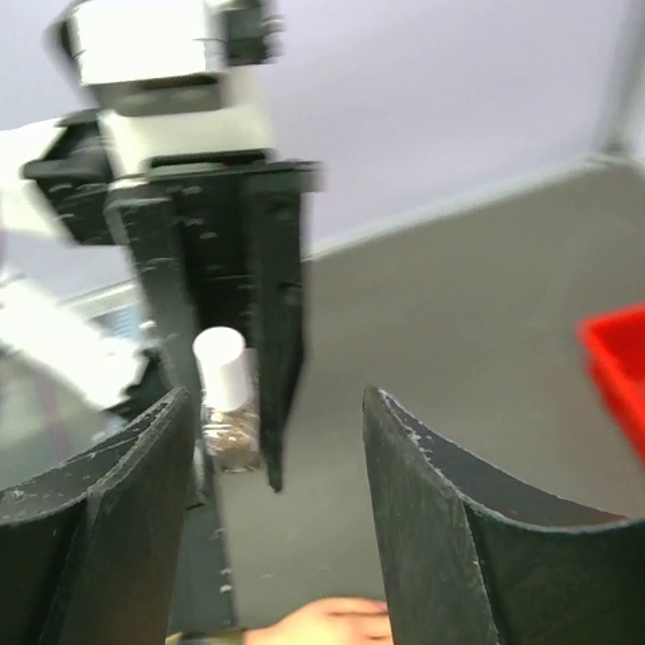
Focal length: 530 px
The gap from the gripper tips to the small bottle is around 2 inches.
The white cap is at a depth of 7 inches.
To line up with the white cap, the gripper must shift left.
